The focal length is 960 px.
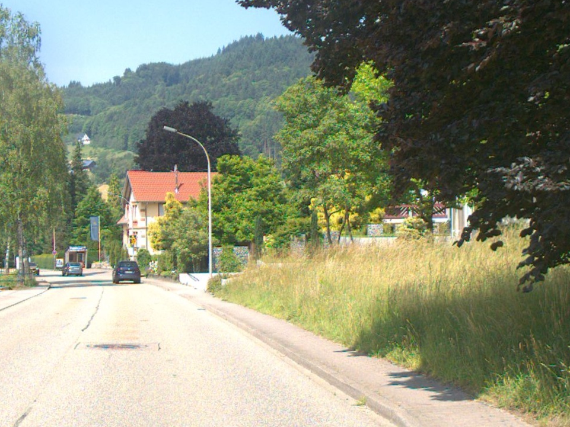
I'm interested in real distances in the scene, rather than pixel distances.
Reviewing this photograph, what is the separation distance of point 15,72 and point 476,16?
51.7 metres

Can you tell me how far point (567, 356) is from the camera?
9.50 m

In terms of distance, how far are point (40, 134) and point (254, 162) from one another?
2249 cm

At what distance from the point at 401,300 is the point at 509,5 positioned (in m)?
7.08

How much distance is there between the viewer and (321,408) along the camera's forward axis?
9.88 meters

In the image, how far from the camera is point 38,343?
57.8 ft

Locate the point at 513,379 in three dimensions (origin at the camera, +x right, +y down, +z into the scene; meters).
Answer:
(2.25, 1.57, 9.70)

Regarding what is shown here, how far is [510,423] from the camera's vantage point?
8717mm

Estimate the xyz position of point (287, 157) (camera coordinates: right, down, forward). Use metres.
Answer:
(0.11, -2.18, 39.70)

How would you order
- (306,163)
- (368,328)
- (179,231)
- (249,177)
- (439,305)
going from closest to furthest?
(439,305)
(368,328)
(306,163)
(179,231)
(249,177)

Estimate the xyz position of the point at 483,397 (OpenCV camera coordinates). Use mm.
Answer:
(1992, 1776, 9867)

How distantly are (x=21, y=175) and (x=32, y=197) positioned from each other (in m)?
2.00

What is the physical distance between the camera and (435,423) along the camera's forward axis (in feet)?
28.9

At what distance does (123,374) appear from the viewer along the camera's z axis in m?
12.7

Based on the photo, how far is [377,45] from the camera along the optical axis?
9443 mm

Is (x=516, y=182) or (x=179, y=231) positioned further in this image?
(x=179, y=231)

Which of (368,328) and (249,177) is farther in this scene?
(249,177)

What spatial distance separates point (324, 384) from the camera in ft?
39.3

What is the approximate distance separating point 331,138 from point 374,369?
1074 inches

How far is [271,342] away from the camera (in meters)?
18.0

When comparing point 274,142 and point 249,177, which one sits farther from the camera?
point 249,177

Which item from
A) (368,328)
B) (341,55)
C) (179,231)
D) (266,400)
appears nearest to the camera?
(266,400)

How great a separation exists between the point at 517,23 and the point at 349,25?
427cm
